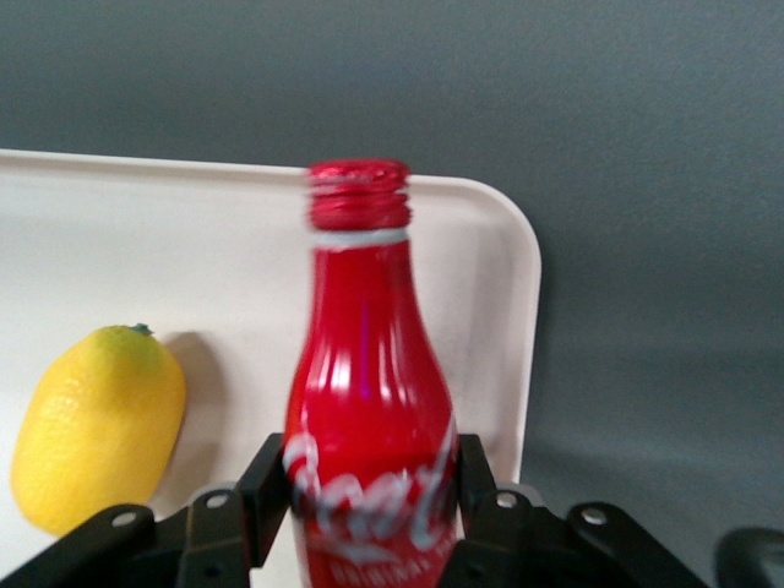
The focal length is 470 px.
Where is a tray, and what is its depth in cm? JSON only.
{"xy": [522, 319], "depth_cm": 18.9}
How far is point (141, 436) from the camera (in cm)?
17.3
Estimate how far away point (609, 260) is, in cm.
19.0
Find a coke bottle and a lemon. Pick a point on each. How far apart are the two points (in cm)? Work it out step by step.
Coke bottle: pixel (366, 404), depth ≈ 11.6 cm
Lemon: pixel (99, 424), depth ≈ 16.2 cm
Difference across the image ≈ 9.8 cm
Depth difference = 16.2 − 11.6 = 4.6 cm
Distance = √(difference across the image² + depth difference²) = √(9.8² + 4.6²) = 10.8 cm
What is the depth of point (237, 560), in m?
0.079
